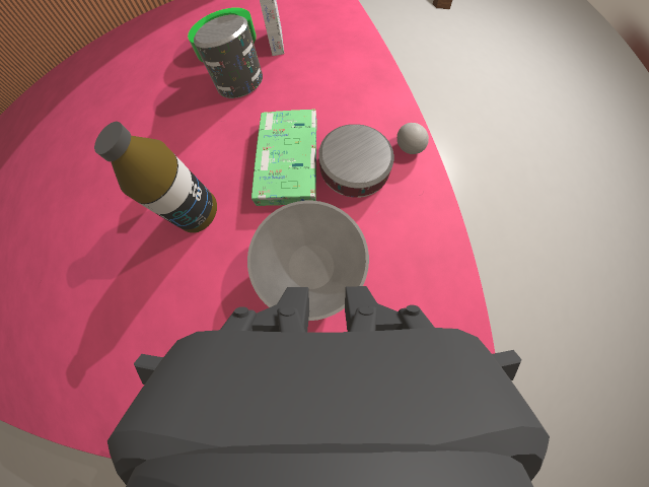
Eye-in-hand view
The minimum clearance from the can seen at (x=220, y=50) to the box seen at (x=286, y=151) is 2.5 in.
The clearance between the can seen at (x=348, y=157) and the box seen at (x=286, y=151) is 0.2 in.
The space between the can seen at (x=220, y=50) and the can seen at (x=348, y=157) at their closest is 6.0 in.
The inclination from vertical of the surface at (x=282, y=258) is 40 degrees.
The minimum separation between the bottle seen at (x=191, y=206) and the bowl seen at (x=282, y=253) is 3.1 in.
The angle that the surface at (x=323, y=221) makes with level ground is 59 degrees.
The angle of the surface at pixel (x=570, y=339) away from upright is 90 degrees.
